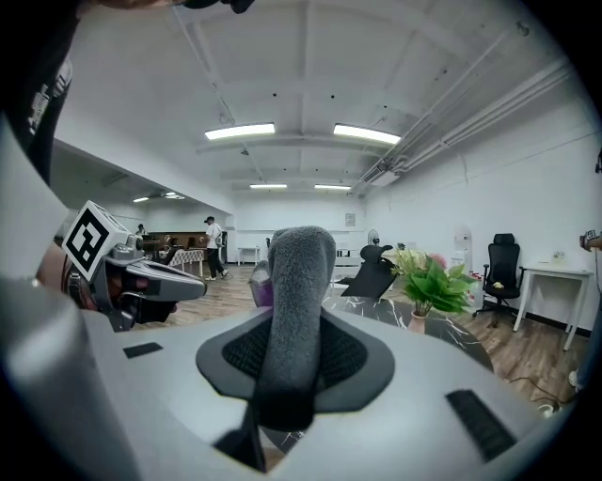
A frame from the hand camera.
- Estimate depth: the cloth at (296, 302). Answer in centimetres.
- 8.2 cm
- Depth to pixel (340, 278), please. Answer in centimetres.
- 212.9 cm
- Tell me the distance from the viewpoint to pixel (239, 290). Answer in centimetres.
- 277.3 cm
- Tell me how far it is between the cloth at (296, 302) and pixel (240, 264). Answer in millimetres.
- 6022 mm
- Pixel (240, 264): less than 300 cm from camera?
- nope
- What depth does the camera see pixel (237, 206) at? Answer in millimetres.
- 5408 mm
